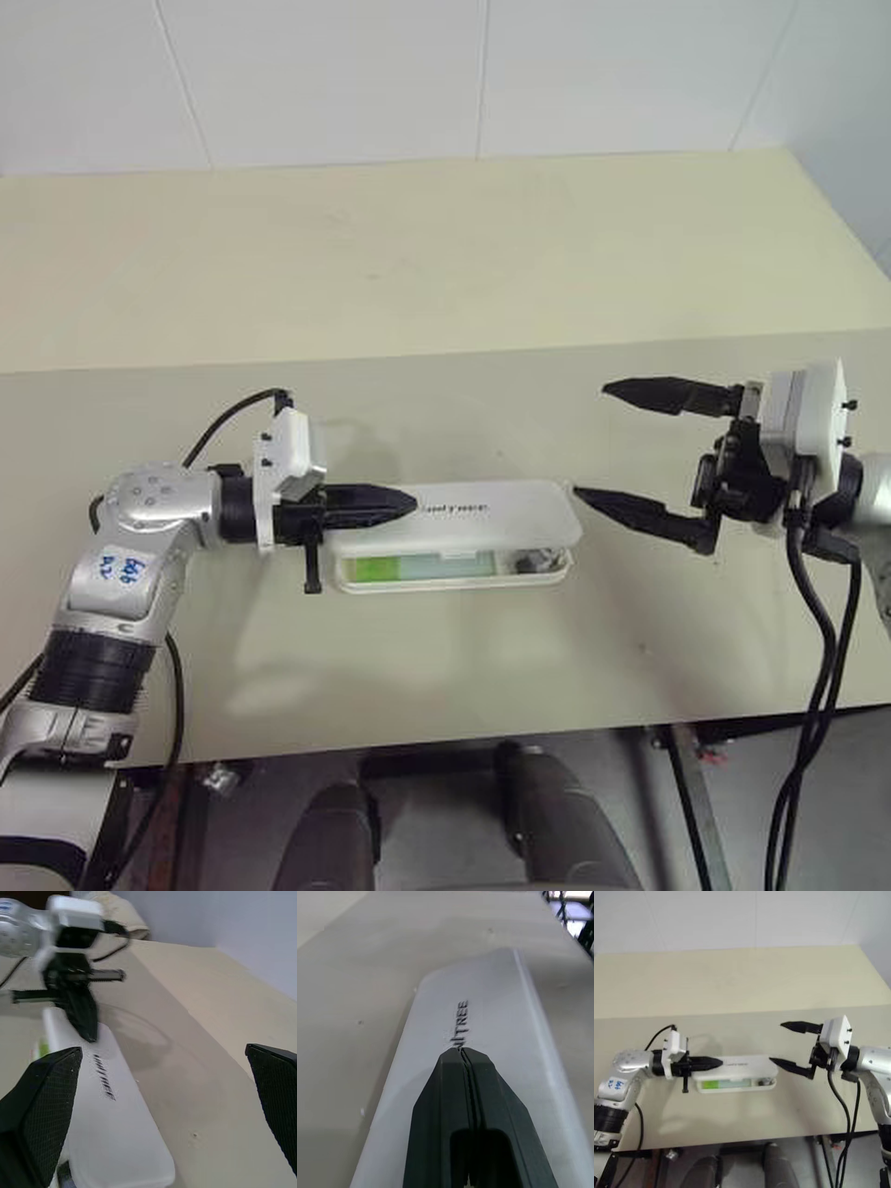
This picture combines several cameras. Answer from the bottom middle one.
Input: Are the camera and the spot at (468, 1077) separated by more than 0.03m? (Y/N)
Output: Y.
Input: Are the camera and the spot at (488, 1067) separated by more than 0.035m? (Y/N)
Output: Y.
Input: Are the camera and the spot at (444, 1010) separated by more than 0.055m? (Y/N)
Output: Y.
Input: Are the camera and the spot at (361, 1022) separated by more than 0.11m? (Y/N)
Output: Y.
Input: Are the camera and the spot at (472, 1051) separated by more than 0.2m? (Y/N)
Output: N.
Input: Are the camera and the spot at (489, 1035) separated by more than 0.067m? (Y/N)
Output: Y.
